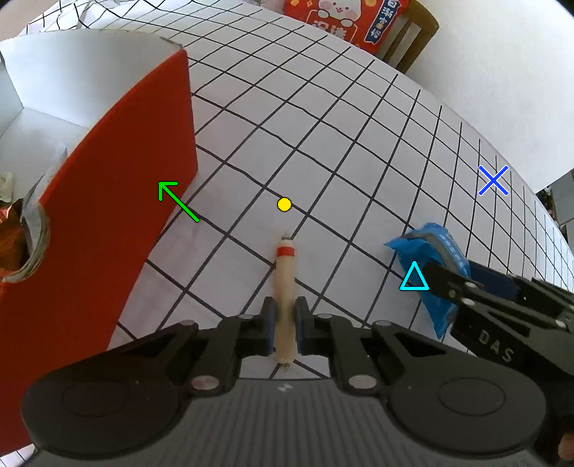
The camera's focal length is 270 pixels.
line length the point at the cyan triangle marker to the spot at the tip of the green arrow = 18.5 cm
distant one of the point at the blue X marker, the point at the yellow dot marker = The point at the blue X marker
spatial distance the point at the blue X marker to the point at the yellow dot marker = 29.3 cm
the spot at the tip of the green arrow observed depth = 14.0 cm
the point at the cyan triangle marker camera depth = 18.6 cm
